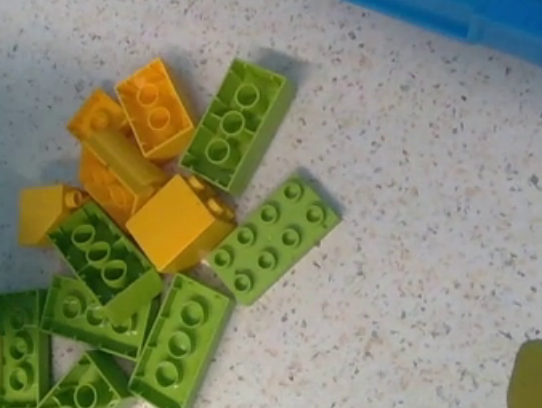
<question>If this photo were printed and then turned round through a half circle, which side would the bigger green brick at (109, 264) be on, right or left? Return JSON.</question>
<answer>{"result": "right"}</answer>
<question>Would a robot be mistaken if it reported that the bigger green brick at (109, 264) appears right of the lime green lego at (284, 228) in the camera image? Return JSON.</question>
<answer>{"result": "yes"}</answer>
